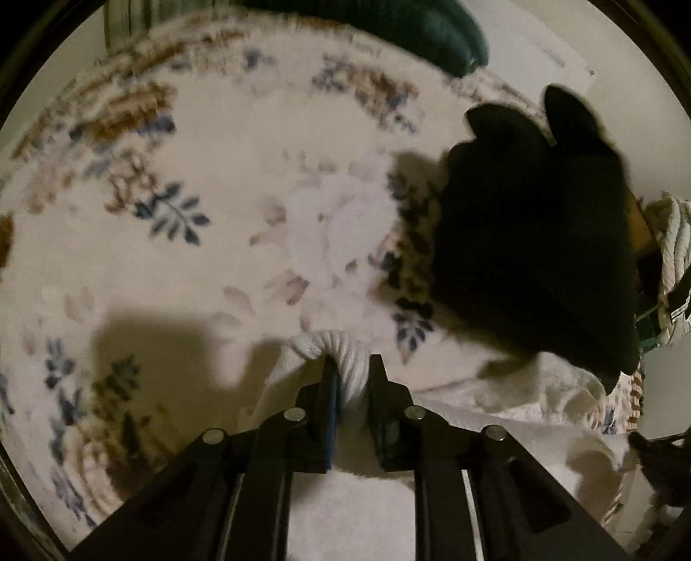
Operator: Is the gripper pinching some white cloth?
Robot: Yes, it is.
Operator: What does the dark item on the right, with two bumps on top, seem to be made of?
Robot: It seems to be made of soft black fabric.
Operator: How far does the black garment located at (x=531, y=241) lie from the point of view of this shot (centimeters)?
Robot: 15.6 cm
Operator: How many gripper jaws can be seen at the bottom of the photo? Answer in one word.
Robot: Two
